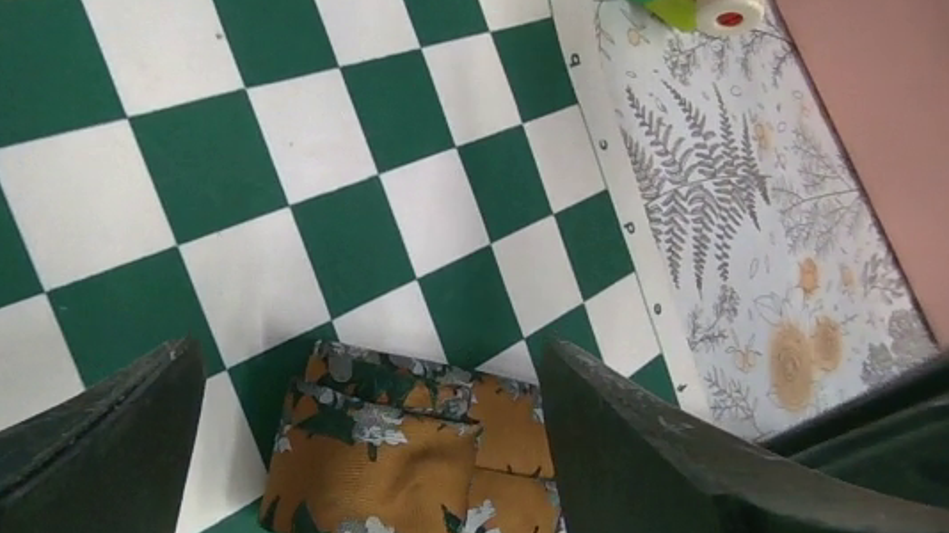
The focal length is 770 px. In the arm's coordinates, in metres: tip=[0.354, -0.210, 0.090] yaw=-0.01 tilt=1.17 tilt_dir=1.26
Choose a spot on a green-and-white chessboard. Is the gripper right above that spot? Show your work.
Green-and-white chessboard: pixel (25, 151)
Going straight down, the gripper lands at: (208, 374)
Offset right in the image ≈ -0.052 m
Offset up in the image ≈ 0.053 m
Image right, in the arm's axes = (cos(yaw), sin(yaw)) = (cos(-0.01), sin(-0.01)) = (1.000, -0.010)
Image up, in the arm's axes = (-sin(yaw), cos(yaw)) = (0.010, 1.000)
Move = offset right * image right + offset up * image up = -0.052 * (1.000, -0.010) + 0.053 * (0.010, 1.000) = (-0.051, 0.054) m
Goal = tip + move = (0.354, -0.210) + (-0.051, 0.054) = (0.303, -0.156) m
Length of the move = sqrt((-0.051)^2 + 0.054^2) = 0.074 m
Lined up (within 0.02 m)? 0.074 >= 0.02, so no
